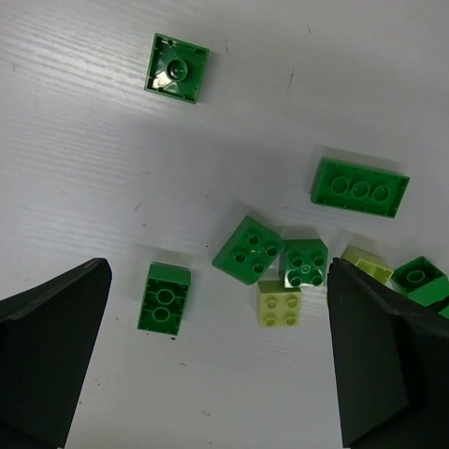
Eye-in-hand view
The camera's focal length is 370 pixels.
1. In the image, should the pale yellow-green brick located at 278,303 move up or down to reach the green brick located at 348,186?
Up
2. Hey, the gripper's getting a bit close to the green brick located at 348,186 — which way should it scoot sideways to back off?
Left
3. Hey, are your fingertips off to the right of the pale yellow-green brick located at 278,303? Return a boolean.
False
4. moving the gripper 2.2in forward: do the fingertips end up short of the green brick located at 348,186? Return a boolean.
True
